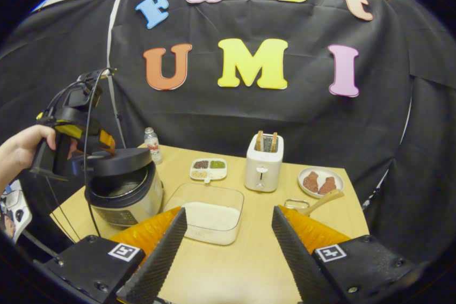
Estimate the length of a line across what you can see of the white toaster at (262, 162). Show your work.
Actual span ≈ 11.6 cm
Opposite edges: (246, 161), (280, 164)
Apparent span = √((280 - 246)² + (164 - 161)²) = 34 px
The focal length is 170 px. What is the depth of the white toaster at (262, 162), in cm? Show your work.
Depth = focal length × actual span / apparent span = 170 × 11.6 / 34 = 58.0 cm
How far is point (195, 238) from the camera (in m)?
0.410
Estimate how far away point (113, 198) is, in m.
0.329
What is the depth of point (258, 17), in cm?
64.9
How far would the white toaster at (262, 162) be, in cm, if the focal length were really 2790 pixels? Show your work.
Depth = focal length × actual span / apparent span = 2790 × 11.6 / 34 = 951.9 cm
